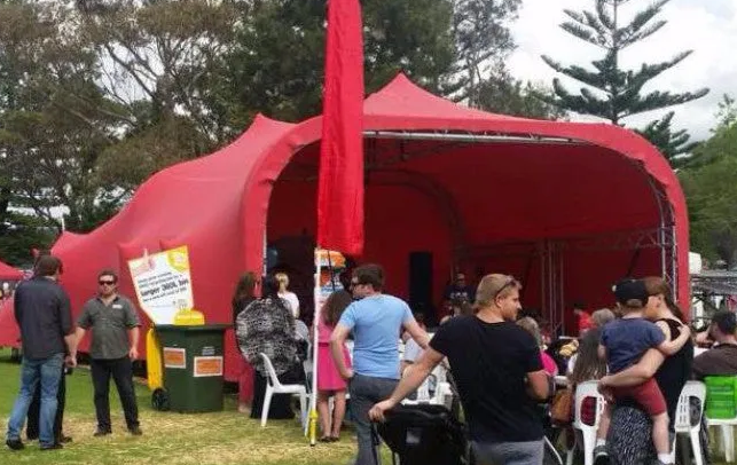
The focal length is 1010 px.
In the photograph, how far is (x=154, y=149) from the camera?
30.3 metres

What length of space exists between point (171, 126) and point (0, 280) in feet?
42.1

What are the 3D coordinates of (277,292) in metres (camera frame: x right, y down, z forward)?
(-0.91, 0.61, 10.18)

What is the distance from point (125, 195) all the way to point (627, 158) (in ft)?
79.3

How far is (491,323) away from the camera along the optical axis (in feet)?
14.2

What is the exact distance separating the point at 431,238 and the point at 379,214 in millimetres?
1309

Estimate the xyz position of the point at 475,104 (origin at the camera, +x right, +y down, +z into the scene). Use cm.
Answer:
(480, -576, 4561)

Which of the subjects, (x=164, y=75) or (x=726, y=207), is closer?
(x=164, y=75)

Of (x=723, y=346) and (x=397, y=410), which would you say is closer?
(x=397, y=410)

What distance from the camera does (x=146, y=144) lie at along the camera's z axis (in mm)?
30363

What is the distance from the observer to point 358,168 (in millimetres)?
8603

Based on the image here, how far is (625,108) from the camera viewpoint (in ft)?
115

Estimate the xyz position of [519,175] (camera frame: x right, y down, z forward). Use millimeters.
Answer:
(2757, -1033, 18442)

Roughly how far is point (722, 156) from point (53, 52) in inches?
1271

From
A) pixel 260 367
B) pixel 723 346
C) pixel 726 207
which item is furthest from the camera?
pixel 726 207

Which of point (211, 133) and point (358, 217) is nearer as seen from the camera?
point (358, 217)

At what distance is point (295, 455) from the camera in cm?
817

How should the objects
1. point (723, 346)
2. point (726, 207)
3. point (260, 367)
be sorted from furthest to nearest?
1. point (726, 207)
2. point (260, 367)
3. point (723, 346)

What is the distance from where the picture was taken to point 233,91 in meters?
31.5

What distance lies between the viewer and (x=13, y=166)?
123 feet

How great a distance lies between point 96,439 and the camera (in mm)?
8845

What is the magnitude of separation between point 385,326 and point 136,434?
367 cm

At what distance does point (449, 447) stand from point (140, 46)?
28.6 meters
